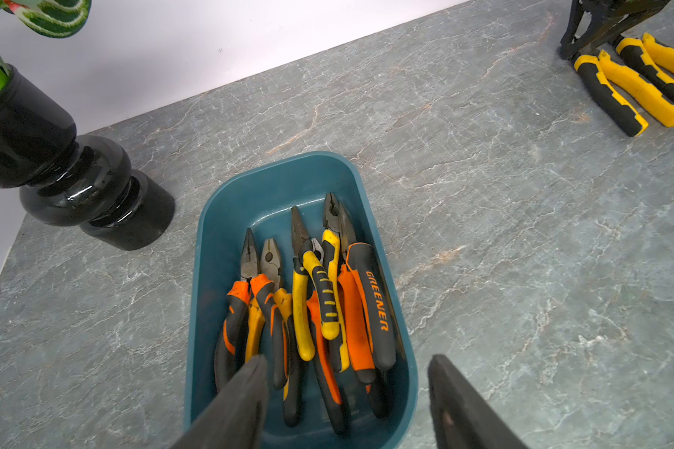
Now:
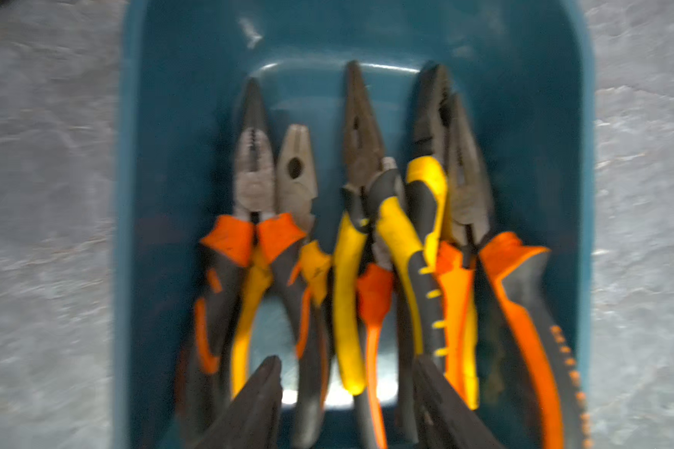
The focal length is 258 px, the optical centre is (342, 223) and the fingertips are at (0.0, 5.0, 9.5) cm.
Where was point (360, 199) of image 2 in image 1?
[298, 258]
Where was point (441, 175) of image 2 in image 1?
[334, 235]
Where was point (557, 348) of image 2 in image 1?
[369, 286]
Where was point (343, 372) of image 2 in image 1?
[300, 347]
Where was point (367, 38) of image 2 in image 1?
[299, 194]
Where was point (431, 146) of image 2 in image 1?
[327, 225]
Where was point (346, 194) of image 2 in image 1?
[293, 259]
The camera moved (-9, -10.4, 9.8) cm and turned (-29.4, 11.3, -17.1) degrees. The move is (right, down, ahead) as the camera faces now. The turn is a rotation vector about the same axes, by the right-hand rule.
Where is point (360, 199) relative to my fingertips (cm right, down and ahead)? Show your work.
Same point in image 1: (298, 258)
Lens distortion: small
With the camera's turn undone = (298, 258) rotated by (29.4, -11.3, 17.1) degrees = (249, 94)
Shift in x = 249 - 360 = -111 px
Pixels from centre = 249 - 342 = -93 px
Depth = (focal length * move right - pixels from centre * move ahead) / shift = (258 * (-9) - (-93) * 9.8) / (-111) = (-2322 - (-911.4)) / (-111) = -1410.6 / (-111) = 12.7 cm
Right of the camera = (x - centre x) * depth / focal length = (360 - 342) * 12.7 / 258 = 0.9 cm
Down from the camera = (y - centre y) * depth / focal length = (199 - 223) * 12.7 / 258 = -1.2 cm
Offset = (right, down, depth) - fingertips = (0.9, -1.2, 12.7) - (0.0, 5.0, 9.5) = (0.9, -6.2, 3.2) cm
Would the fingertips close on that exact spot? no
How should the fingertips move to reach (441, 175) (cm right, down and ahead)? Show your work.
Same point in image 1: (334, 235)
Lens distortion: small
With the camera's turn undone = (334, 235) rotated by (29.4, -11.3, 17.1) degrees = (296, 81)
Shift in x = 296 - 441 = -145 px
Pixels from centre = 296 - 342 = -46 px
Depth = (focal length * move right - pixels from centre * move ahead) / shift = (258 * (-9) - (-46) * 9.8) / (-145) = (-2322 - (-450.8)) / (-145) = -1871.2 / (-145) = 12.9 cm
Right of the camera = (x - centre x) * depth / focal length = (441 - 342) * 12.9 / 258 = 5.0 cm
Down from the camera = (y - centre y) * depth / focal length = (175 - 223) * 12.9 / 258 = -2.4 cm
Offset = (right, down, depth) - fingertips = (5.0, -2.4, 12.9) - (0.0, 5.0, 9.5) = (5.0, -7.4, 3.4) cm
Would the fingertips close on that exact spot? no
